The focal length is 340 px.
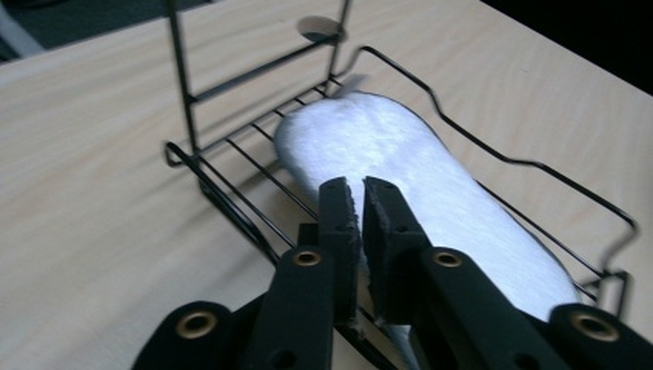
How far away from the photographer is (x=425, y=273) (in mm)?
68

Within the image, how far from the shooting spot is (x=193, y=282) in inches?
6.31

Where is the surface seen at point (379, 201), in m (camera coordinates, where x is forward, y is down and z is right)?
(0.091, 0.004, 0.014)

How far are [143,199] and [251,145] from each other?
71mm

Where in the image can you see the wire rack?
(501, 158)

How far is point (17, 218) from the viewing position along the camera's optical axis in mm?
161

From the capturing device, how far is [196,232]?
6.91 inches

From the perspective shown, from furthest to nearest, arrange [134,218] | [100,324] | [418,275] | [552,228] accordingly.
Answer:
[552,228] > [134,218] > [100,324] > [418,275]

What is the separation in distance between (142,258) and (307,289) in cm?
13.3

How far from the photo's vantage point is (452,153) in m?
0.255

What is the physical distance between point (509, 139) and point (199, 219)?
25.1cm

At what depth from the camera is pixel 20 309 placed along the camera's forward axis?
140mm

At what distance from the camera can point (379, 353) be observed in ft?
0.512

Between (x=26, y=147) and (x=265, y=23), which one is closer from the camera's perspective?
(x=26, y=147)

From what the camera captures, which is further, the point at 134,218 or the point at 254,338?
the point at 134,218

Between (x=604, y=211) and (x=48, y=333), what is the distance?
35.1 cm

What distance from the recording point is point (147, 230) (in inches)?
6.71

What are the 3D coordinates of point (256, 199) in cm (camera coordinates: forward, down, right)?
(19.5, 0.8, -4.1)
